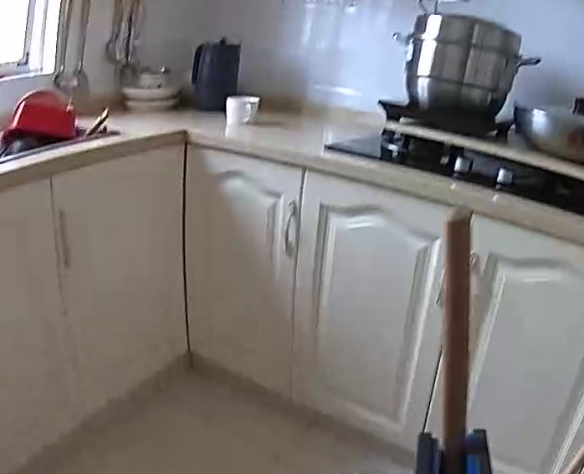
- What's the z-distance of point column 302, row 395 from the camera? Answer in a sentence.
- The range from the camera to point column 302, row 395 is 140.5 cm.
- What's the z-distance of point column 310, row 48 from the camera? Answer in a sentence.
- The range from the camera to point column 310, row 48 is 179.5 cm.
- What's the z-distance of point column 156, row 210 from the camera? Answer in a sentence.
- The range from the camera to point column 156, row 210 is 138.1 cm.
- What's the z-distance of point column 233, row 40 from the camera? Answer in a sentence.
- The range from the camera to point column 233, row 40 is 197.7 cm.
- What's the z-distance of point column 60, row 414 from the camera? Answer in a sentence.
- The range from the camera to point column 60, row 414 is 120.3 cm.
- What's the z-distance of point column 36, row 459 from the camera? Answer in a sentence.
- The range from the camera to point column 36, row 459 is 113.7 cm.
